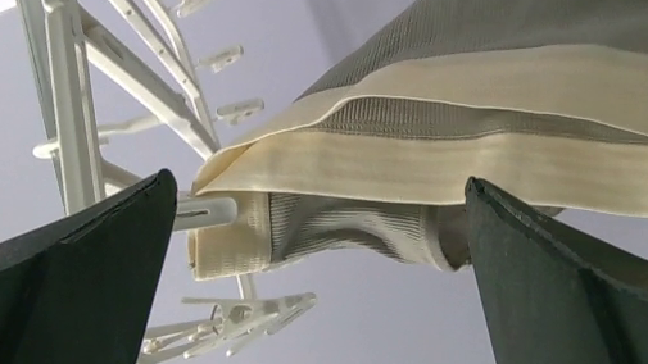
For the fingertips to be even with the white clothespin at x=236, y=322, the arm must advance 1.0 cm.
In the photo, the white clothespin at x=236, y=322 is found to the left of the gripper.
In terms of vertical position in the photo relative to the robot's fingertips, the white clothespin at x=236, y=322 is further down.
